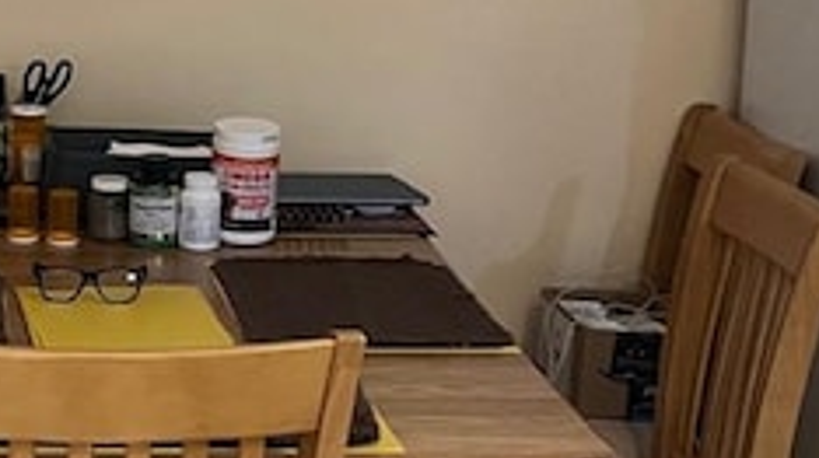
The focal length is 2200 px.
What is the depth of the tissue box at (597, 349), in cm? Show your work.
Edges: (597, 290), (597, 423)
Actual size ≈ 19.8 cm
Apparent size = 423 - 290 = 133 px
Distance from the camera = focal length * actual size / apparent size = 2200 * 19.8 / 133 = 327.5 cm
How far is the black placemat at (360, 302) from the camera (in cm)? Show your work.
Edges: (224, 302), (482, 304)
Actual size ≈ 32.1 cm
Apparent size = sqrt((482 - 224)^2 + (304 - 302)^2) = 258 px
Distance from the camera = focal length * actual size / apparent size = 2200 * 32.1 / 258 = 273.7 cm
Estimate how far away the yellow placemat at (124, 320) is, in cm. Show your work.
Edges: (23, 321), (221, 317)
Actual size ≈ 23.4 cm
Apparent size = sqrt((221 - 23)^2 + (321 - 317)^2) = 198 px
Distance from the camera = focal length * actual size / apparent size = 2200 * 23.4 / 198 = 260.0 cm
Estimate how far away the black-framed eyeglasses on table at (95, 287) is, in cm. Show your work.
Edges: (29, 283), (144, 287)
Actual size ≈ 14.6 cm
Apparent size = sqrt((144 - 29)^2 + (287 - 283)^2) = 115 px
Distance from the camera = focal length * actual size / apparent size = 2200 * 14.6 / 115 = 279.3 cm
